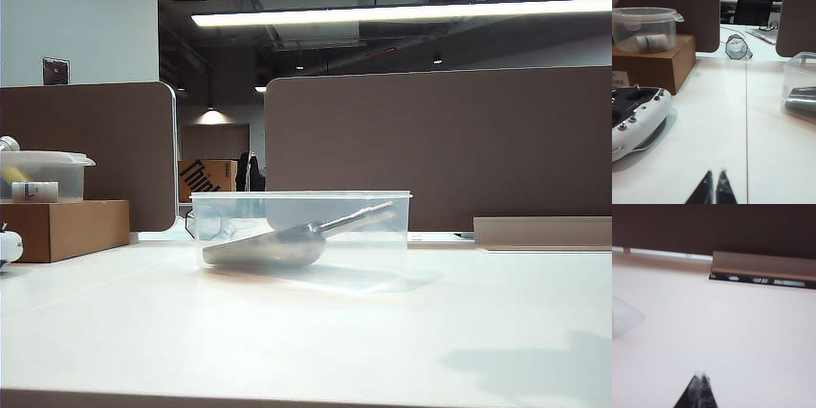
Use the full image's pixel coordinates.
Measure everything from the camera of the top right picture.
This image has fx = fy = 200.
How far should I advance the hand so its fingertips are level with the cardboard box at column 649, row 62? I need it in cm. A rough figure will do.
36 cm
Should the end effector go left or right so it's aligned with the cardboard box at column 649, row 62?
Left
